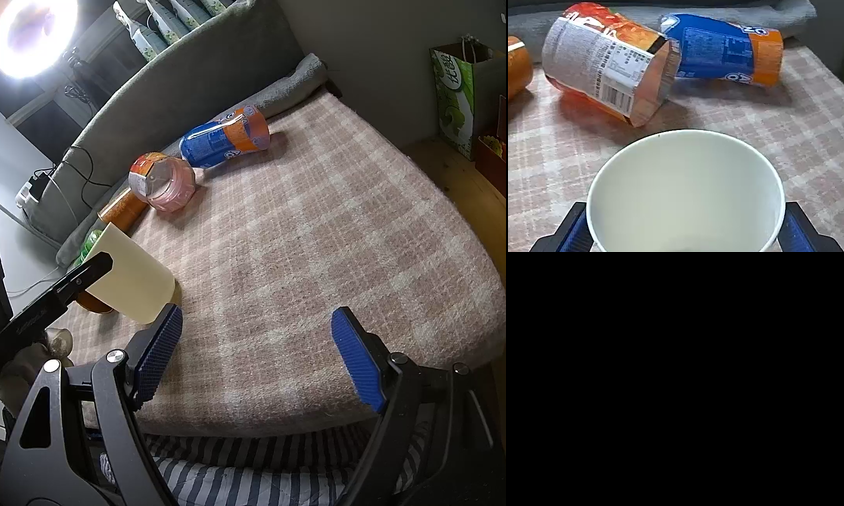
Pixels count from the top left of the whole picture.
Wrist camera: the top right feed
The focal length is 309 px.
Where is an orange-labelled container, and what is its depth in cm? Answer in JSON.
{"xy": [608, 64], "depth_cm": 21.1}
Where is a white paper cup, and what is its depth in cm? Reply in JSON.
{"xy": [688, 234], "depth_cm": 16.4}
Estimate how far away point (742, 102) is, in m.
0.307
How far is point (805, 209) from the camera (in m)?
0.224
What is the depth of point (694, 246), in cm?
16.8
